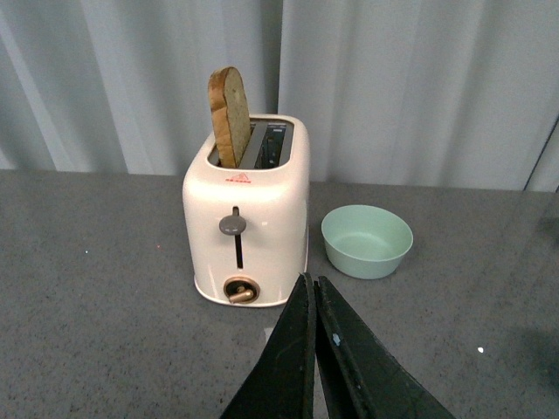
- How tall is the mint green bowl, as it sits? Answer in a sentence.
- It stands 4.7 cm high.
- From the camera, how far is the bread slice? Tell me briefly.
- Maybe 36.1 cm.
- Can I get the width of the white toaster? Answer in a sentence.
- It measures about 12.2 cm.
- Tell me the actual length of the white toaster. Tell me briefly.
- Estimated 17.5 cm.
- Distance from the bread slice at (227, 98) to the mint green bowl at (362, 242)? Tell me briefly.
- 28.2 cm
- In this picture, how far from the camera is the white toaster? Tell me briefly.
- Approximately 32.8 cm.
